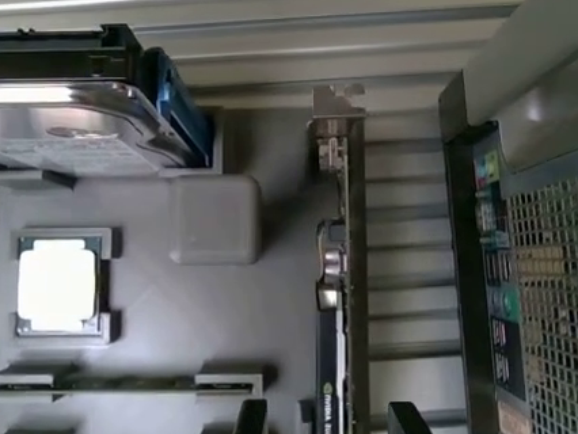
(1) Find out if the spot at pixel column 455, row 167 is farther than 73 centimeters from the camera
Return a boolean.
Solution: False
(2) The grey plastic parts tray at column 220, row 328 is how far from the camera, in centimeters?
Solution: Maybe 30.6 centimeters.
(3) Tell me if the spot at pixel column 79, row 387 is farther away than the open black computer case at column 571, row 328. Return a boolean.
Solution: True
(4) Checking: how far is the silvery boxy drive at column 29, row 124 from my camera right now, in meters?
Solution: 0.192 meters from the camera.
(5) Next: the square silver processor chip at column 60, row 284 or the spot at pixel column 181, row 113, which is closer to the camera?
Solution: It looks like the spot at pixel column 181, row 113 is nearer.
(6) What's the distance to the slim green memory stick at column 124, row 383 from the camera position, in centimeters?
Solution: About 29.2 centimeters from the camera.
